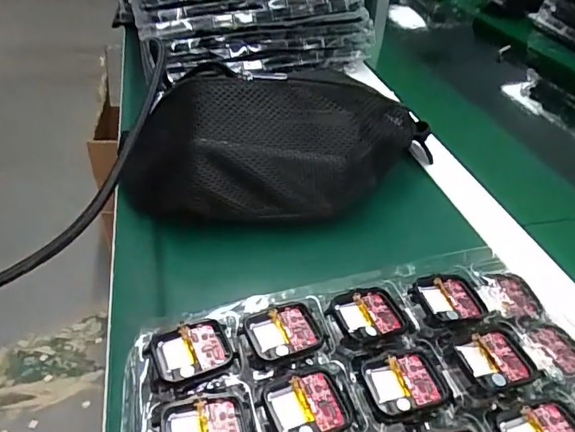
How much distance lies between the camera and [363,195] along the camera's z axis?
1.354 ft

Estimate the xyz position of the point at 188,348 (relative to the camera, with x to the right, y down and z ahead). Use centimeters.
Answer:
(-5.8, 7.8, 28.8)

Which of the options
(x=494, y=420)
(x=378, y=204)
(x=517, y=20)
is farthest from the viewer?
(x=517, y=20)

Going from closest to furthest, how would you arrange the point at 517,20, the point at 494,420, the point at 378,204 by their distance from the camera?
1. the point at 494,420
2. the point at 378,204
3. the point at 517,20

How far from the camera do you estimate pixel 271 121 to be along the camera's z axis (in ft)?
1.264

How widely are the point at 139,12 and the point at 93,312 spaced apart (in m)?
0.815

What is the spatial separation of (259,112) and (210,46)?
0.245 meters

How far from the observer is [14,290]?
111.1 cm

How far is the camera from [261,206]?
38.9 cm

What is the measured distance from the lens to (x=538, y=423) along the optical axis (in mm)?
255

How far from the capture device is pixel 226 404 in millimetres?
261

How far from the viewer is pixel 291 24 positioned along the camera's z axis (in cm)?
60.1

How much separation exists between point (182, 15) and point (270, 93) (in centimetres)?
24.0

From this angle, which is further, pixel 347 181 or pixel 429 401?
pixel 347 181

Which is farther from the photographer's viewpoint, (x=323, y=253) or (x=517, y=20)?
(x=517, y=20)

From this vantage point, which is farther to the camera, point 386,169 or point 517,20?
point 517,20

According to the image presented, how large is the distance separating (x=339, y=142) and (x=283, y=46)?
26.9 centimetres

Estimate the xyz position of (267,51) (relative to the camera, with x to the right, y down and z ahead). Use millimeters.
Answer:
(-25, -202, 598)

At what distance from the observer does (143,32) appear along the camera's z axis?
573 mm

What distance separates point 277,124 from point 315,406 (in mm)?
216

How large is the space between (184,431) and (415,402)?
124 mm

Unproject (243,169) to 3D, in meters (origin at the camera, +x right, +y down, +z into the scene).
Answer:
(-0.034, -0.036, 0.377)

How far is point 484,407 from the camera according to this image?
26.2cm
